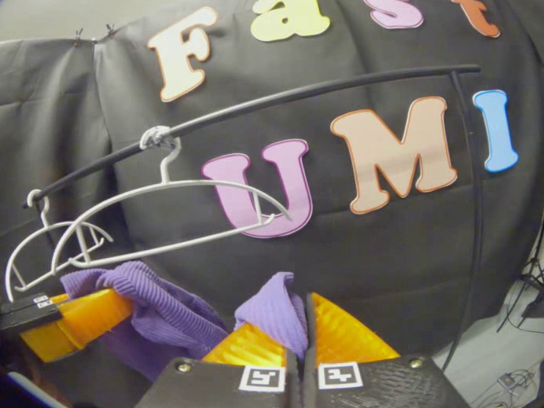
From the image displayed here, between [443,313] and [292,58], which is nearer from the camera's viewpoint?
[292,58]

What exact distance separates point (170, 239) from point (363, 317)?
0.696m

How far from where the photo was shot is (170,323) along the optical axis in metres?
0.145

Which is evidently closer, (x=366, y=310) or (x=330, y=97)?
(x=330, y=97)

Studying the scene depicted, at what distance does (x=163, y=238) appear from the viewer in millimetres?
711

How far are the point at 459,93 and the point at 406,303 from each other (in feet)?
2.481

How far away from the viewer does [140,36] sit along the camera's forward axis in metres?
0.626

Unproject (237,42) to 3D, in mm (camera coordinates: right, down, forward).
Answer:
(-118, -536, 596)

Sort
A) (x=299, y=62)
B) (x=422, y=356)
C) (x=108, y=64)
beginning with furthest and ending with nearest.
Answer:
(x=108, y=64)
(x=299, y=62)
(x=422, y=356)

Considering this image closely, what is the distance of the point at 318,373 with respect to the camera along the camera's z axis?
64 millimetres

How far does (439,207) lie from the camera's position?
61.8cm

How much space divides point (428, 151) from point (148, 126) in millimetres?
825

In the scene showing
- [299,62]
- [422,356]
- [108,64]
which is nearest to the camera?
[422,356]

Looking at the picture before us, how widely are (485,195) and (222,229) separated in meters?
0.859

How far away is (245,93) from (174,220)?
0.461 metres

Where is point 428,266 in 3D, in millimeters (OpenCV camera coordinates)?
(494, 237, 668)

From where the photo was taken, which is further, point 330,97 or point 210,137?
point 210,137

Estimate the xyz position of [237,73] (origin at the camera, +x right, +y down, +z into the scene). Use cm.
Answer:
(-10.6, -41.4, 61.7)

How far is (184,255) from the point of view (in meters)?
0.750

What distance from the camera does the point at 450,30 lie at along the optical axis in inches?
18.23

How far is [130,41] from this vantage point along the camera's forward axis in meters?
0.634

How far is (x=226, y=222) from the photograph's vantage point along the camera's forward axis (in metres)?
0.771

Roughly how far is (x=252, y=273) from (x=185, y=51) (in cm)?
81.2
